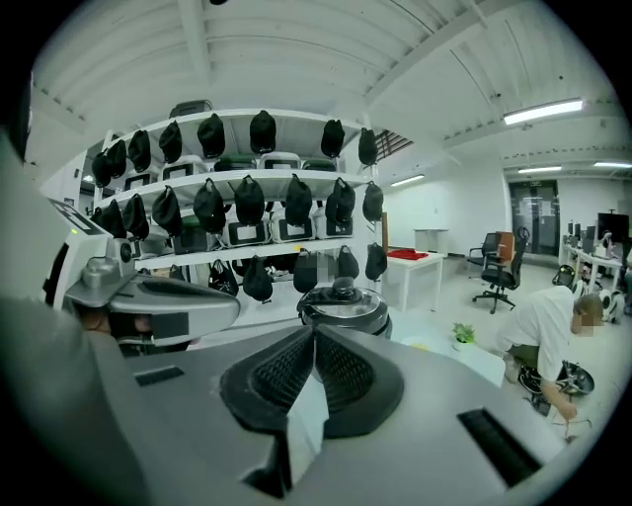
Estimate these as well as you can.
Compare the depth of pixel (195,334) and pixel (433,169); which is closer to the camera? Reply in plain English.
Of the two, pixel (195,334) and pixel (433,169), the one nearest the camera is pixel (195,334).
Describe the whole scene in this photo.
A wide fisheye view shows a bright white room with a large white shelving unit holding many black bags and boxy items. Grey and black robot parts fill the foreground. On the right, a person in a white shirt is leaning down near the floor, with office chairs and desks further back.
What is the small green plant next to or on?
The small green plant is on a white table.
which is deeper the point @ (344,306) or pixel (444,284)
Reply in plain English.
Depth comparison of the point @ (344,306) and pixel (444,284): the farther is pixel (444,284).
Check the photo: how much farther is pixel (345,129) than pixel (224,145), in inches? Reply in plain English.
Pixel (345,129) is more remote from the camera than pixel (224,145) by 10.0 in.
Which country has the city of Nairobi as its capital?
Kenya
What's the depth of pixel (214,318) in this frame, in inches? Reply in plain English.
The distance between the lens and pixel (214,318) is 4.1 in.
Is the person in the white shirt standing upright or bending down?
The person in the white shirt is bending down towards the floor.
